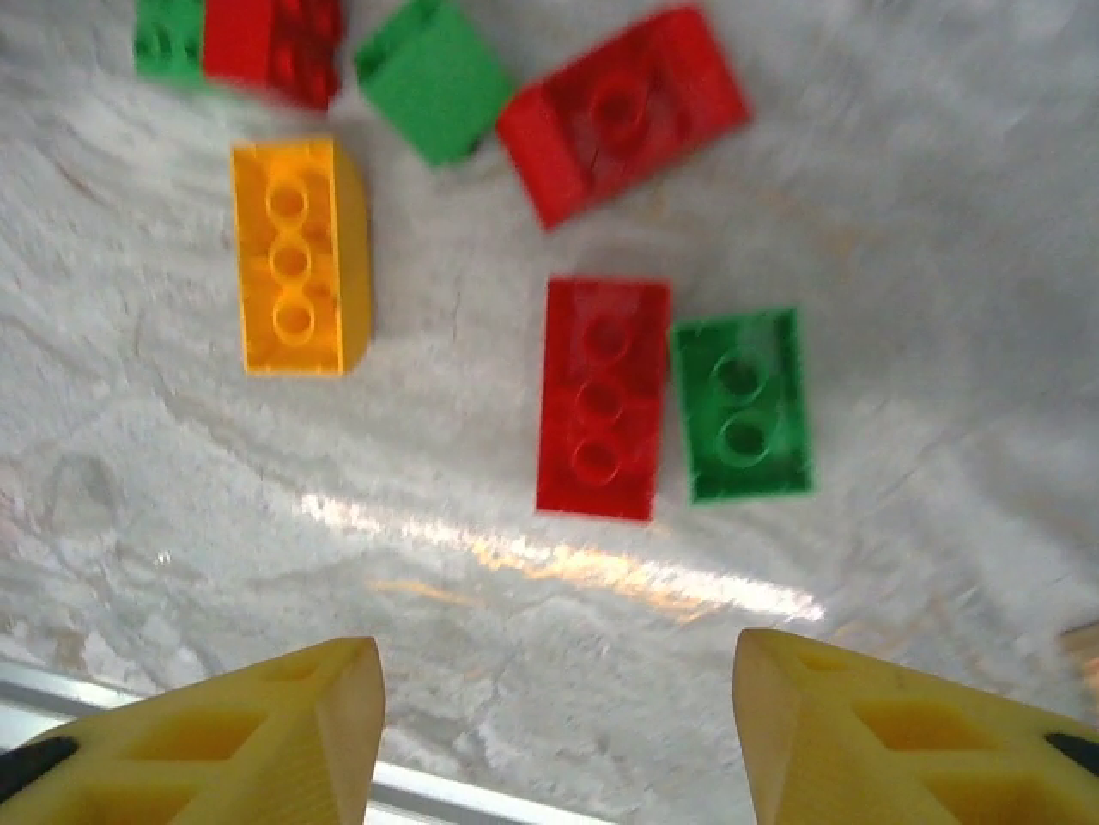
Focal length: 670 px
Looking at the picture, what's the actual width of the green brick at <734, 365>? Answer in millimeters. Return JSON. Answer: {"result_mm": 30}
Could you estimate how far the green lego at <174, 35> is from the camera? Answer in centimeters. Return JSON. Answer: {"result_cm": 18.5}
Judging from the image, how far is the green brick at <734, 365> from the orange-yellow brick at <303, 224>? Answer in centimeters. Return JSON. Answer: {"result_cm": 12.4}
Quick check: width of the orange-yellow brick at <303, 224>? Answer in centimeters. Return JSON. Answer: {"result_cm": 3.6}
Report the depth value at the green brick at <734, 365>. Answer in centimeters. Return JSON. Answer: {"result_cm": 17.1}
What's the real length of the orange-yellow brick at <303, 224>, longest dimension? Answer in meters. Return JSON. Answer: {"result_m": 0.063}
